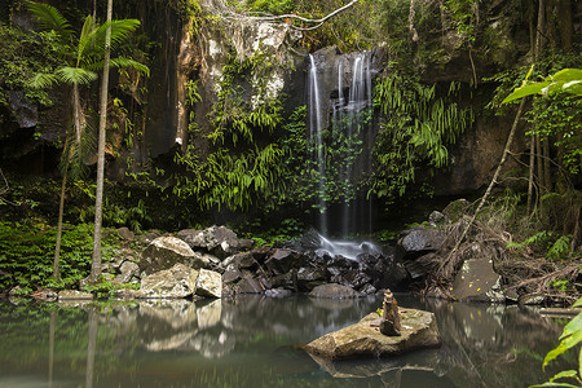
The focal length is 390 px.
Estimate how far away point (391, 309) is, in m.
3.24
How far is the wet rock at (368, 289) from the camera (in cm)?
792.2
